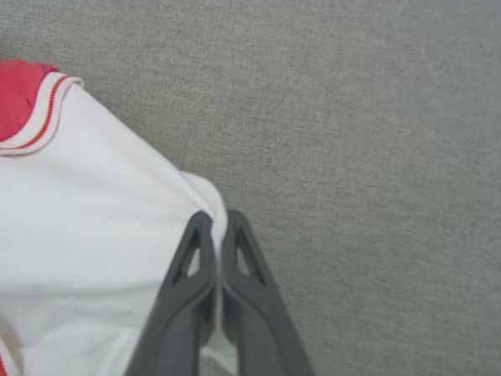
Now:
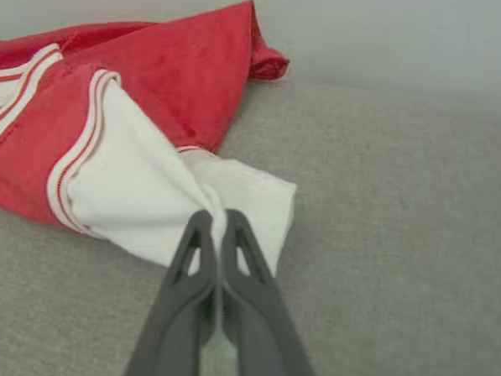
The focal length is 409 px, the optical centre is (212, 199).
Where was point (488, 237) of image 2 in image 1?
[481, 26]
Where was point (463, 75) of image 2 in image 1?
out of view
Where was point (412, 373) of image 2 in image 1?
[402, 135]
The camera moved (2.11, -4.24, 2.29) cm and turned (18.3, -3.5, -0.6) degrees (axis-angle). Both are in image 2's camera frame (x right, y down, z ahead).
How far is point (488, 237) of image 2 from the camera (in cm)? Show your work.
In image 1: (481, 26)
Lens distortion: too large to triangulate
Depth ~ 21.7 cm
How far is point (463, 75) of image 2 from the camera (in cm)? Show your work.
In image 1: out of view, so can't triangulate
Depth ~ 43.5 cm
